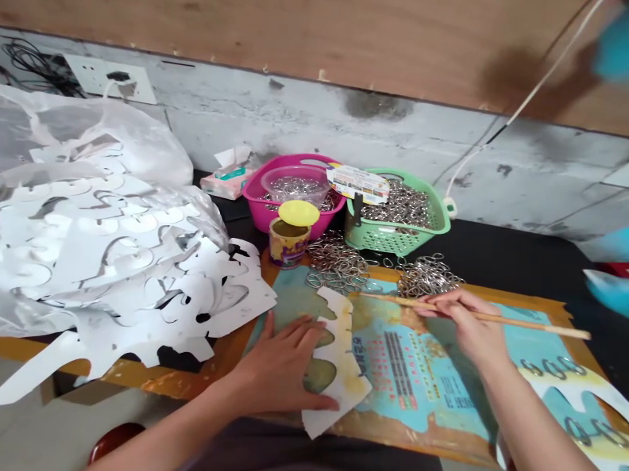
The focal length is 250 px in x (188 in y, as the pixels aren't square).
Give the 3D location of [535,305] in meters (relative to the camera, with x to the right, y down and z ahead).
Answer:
(0.422, 0.177, 0.483)

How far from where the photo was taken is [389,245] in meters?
0.49

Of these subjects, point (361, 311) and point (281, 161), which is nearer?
point (361, 311)

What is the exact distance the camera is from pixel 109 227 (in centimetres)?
29.8

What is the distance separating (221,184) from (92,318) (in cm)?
41.2

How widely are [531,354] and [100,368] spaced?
0.62m

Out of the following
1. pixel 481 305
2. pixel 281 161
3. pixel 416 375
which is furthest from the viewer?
pixel 281 161

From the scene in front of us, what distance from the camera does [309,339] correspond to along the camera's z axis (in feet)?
1.05

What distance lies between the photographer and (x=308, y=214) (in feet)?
1.31

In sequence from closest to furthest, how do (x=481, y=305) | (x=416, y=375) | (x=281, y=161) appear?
1. (x=481, y=305)
2. (x=416, y=375)
3. (x=281, y=161)

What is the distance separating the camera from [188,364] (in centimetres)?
31.6

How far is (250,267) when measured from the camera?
430 mm

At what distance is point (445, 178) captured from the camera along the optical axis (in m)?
0.58

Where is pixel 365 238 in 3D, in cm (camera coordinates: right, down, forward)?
(9.8, 0.7, 48.3)

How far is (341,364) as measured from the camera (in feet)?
1.12

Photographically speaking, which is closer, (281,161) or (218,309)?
(218,309)

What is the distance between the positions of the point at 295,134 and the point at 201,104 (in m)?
0.22

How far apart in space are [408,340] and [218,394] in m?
0.28

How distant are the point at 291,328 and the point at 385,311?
16.9 cm

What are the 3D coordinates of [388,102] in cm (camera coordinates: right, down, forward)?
(14.0, -33.5, 47.1)

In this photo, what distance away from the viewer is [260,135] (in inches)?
22.93

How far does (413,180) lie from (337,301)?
41.7 cm
